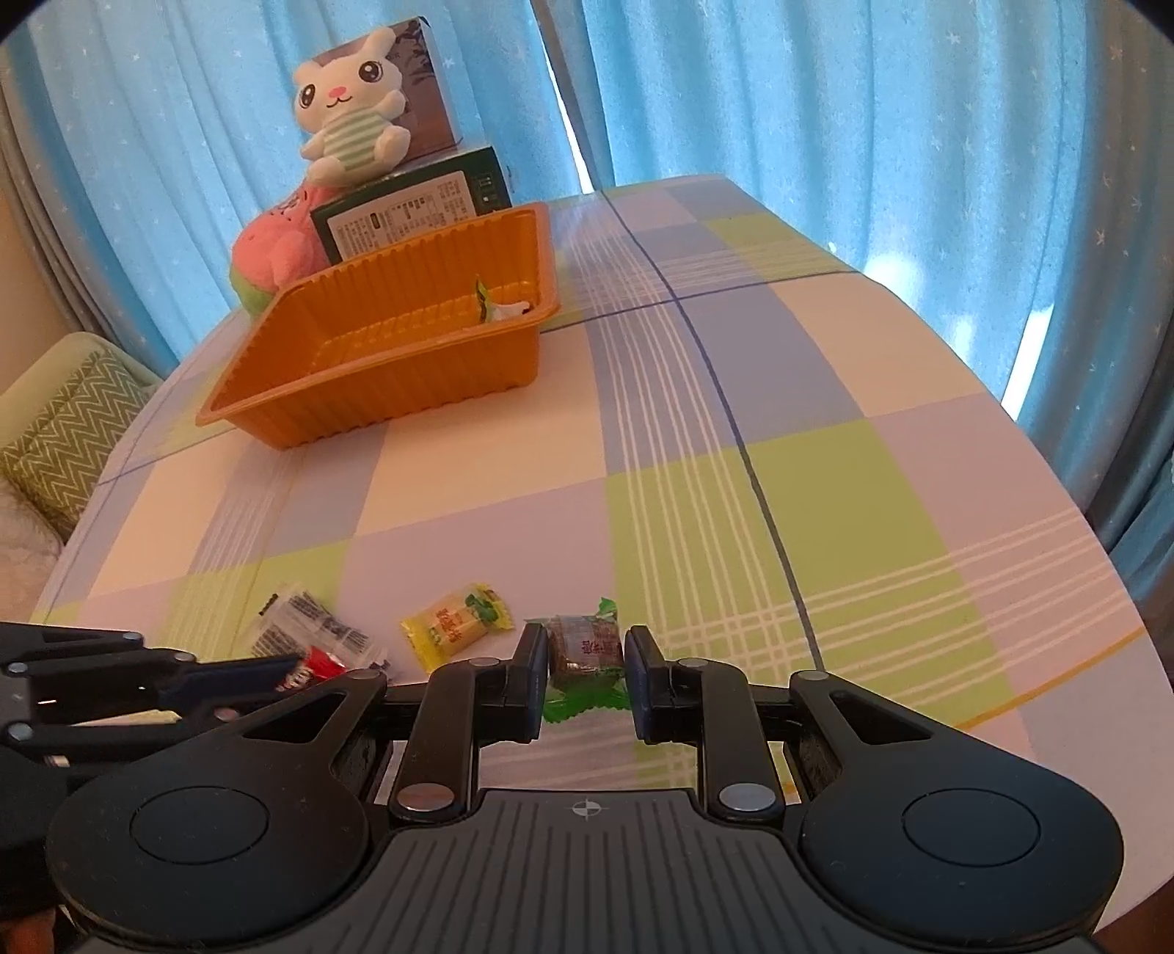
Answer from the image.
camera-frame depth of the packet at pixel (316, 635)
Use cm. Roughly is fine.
Estimated at 22 cm.
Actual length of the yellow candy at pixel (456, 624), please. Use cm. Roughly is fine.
5 cm end to end.
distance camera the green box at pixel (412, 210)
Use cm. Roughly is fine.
Somewhere near 47 cm.
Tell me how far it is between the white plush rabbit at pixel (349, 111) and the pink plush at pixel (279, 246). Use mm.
Roughly 186 mm.
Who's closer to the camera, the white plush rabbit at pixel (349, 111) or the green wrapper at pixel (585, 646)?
The green wrapper, by the look of it.
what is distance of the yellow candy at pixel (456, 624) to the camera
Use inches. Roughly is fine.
Maybe 9 in.
